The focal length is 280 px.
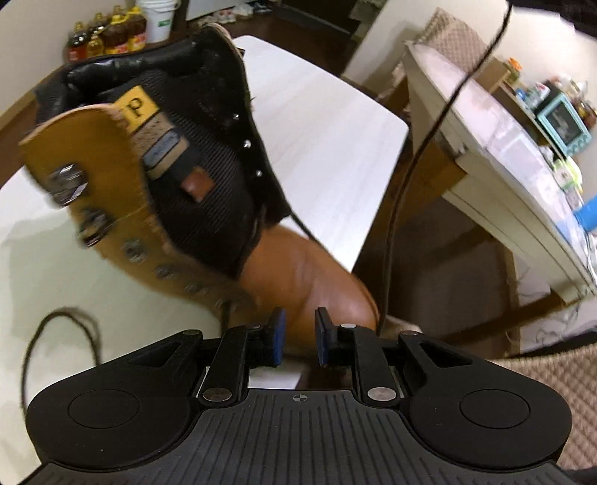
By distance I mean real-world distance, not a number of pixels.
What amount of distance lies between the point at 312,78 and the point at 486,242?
1.741 m

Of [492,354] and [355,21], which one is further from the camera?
[355,21]

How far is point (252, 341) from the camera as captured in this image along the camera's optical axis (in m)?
0.095

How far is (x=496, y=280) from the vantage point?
4.879ft

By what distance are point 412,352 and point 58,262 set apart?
285 mm

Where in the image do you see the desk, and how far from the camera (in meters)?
[328,123], 0.406 meters

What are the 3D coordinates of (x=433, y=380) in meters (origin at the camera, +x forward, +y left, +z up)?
(0.061, -0.035, -0.034)

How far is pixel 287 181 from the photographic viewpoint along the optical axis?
1.106 feet

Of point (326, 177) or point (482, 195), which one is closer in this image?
point (326, 177)

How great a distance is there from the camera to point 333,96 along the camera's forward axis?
1.454 ft

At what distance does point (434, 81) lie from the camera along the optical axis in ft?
1.610

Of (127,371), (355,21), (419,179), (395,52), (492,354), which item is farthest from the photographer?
(355,21)

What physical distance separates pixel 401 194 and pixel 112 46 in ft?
5.421

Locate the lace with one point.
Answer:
[434,127]

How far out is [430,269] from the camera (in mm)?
1287

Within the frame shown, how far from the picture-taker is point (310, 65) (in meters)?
0.471

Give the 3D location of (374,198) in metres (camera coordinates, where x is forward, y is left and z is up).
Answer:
(0.367, -0.102, 0.068)

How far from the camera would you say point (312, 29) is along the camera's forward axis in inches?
86.29

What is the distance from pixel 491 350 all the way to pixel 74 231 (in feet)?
5.445
